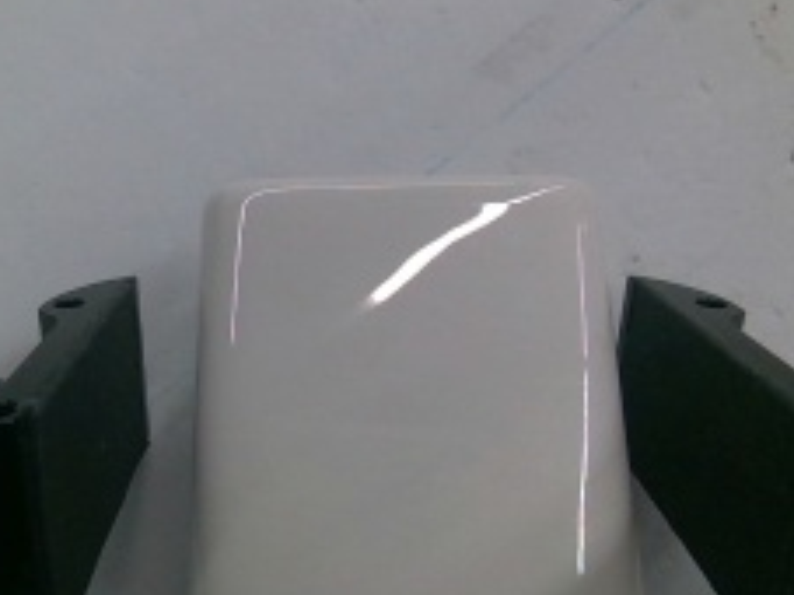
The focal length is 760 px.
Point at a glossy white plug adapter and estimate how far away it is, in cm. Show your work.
Location: (417, 474)
Edges: (201, 404), (617, 404)
Span in pixels = 617 − 201 = 416 px
Physical span ≈ 4.2 cm
Depth = focal length × physical span / span in pixels = 760 × 4.2 / 416 = 7.7 cm
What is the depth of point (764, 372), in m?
0.07
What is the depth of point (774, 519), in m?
0.07
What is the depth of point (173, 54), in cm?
12.4
